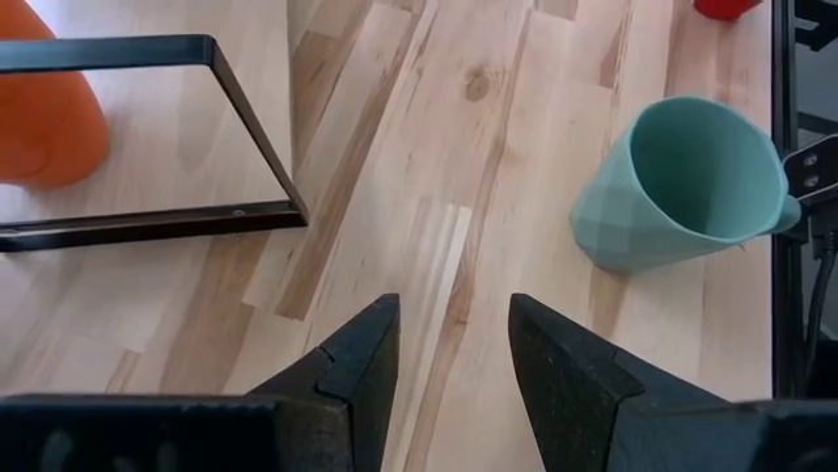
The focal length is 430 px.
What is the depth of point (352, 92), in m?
0.340
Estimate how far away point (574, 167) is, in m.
0.333
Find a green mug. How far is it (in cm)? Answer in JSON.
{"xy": [685, 196], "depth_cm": 28.7}
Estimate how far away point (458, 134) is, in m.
0.335
